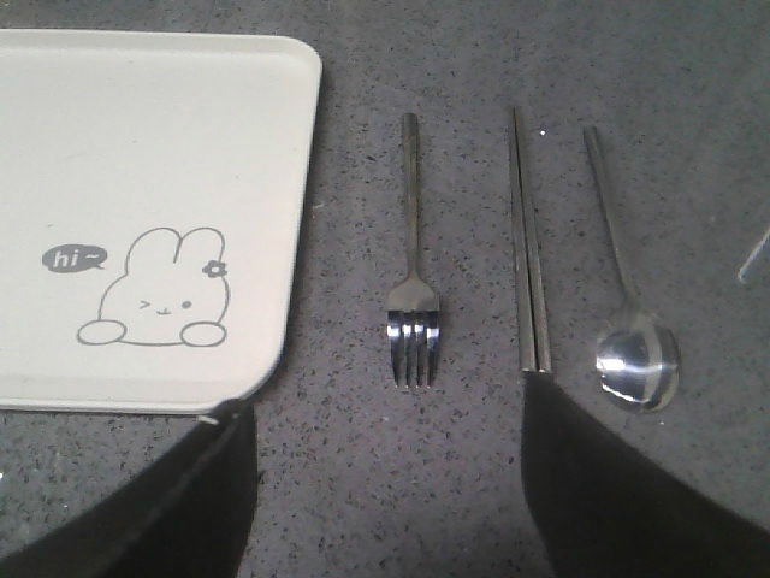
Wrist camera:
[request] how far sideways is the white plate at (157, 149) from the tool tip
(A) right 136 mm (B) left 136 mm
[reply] B
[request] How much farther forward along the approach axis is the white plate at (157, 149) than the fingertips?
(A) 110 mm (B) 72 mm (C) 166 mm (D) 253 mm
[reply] D
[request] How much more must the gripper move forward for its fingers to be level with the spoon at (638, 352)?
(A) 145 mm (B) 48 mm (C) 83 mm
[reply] A
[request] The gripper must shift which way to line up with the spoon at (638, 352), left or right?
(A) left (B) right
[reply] B
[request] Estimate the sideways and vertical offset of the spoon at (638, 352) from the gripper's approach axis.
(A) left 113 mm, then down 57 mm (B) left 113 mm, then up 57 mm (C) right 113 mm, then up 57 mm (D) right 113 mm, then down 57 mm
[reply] D
